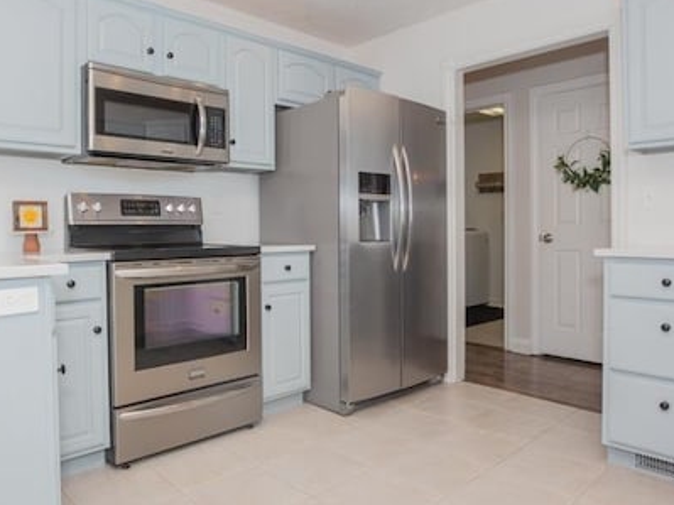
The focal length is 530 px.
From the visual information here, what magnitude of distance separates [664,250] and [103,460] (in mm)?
2521

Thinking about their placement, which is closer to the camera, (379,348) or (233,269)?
(233,269)

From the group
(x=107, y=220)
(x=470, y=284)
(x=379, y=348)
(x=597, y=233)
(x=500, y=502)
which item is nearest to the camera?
(x=500, y=502)

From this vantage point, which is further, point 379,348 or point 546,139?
point 546,139

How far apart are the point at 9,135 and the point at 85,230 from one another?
0.56m

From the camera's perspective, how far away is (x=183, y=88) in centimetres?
263

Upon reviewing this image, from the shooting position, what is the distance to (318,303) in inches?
119

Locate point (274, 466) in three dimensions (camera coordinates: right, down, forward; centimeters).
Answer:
(-27, 91, 230)

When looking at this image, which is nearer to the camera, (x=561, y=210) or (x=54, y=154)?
(x=54, y=154)

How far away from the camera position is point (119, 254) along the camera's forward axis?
2.21 metres

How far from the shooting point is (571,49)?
13.0 ft

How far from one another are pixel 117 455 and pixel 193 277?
81cm

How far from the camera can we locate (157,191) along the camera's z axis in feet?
9.55

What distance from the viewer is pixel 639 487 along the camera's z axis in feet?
7.20

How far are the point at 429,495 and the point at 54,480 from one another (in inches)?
52.1

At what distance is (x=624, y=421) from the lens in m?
2.32

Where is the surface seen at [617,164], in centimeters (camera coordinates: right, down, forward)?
(143, -45, 281)

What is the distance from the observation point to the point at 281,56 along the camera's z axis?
3.15 m

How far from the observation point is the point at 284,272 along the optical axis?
291 cm

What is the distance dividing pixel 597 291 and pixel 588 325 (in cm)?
27

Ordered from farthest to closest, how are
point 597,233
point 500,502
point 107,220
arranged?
point 597,233, point 107,220, point 500,502

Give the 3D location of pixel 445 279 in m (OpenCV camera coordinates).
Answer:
(0.69, 0.17, 3.50)

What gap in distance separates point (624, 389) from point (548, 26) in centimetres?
199
